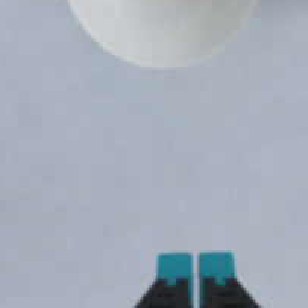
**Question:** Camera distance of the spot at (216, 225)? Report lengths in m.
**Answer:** 0.302 meters.

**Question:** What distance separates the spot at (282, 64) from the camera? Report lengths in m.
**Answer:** 0.266 meters.

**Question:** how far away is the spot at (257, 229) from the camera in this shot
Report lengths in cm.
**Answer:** 30.3 centimeters.

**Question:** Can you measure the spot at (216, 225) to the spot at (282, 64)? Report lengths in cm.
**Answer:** 8.3 centimeters.

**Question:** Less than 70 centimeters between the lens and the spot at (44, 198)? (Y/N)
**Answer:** Y.

